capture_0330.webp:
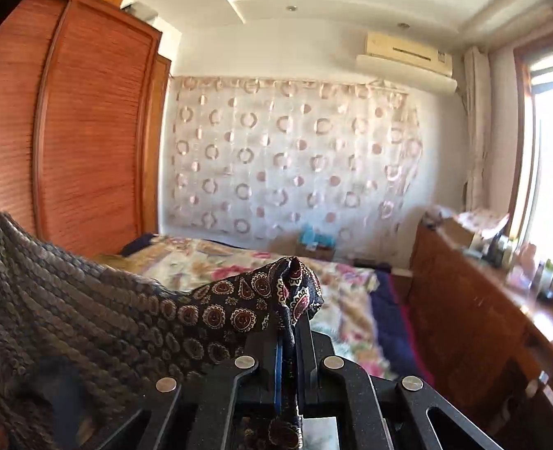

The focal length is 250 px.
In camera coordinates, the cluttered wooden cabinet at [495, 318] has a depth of 0.84 m.
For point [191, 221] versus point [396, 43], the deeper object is point [191, 221].
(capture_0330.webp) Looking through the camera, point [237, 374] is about 0.07 m away.
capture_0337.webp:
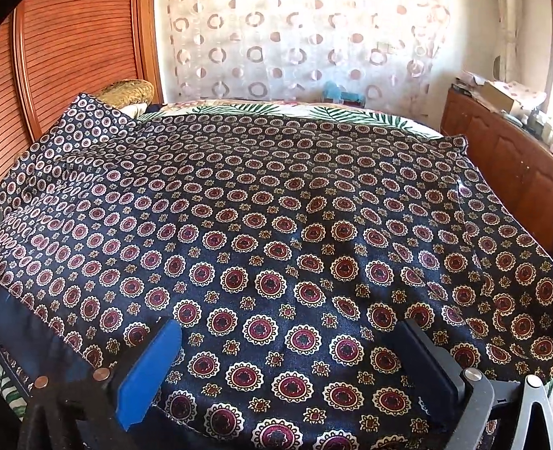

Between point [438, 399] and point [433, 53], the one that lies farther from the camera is point [433, 53].
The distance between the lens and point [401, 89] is 1.59 m.
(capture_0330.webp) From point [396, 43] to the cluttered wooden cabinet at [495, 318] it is 2.00 m.
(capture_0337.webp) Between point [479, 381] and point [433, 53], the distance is 2.14 m.
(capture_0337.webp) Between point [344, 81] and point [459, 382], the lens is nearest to point [459, 382].
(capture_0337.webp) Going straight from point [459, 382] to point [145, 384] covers 0.11 m.
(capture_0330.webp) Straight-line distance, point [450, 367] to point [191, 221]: 2.34 m.
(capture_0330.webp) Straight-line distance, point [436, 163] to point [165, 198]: 2.45 m.
